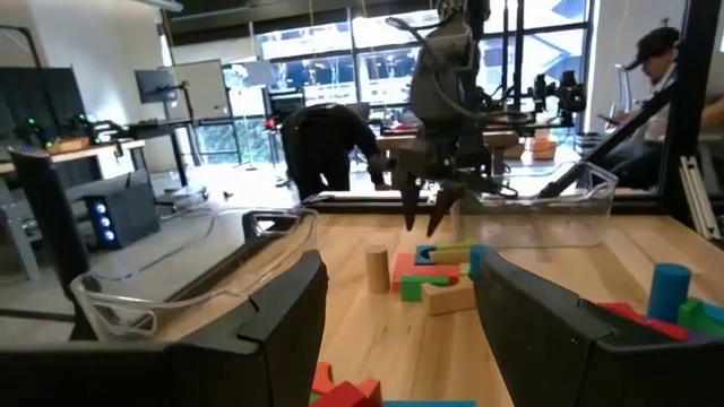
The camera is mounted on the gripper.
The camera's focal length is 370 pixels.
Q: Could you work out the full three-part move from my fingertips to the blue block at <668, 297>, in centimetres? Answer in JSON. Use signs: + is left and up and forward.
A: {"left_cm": -29.8, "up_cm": -15.8, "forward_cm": 22.1}
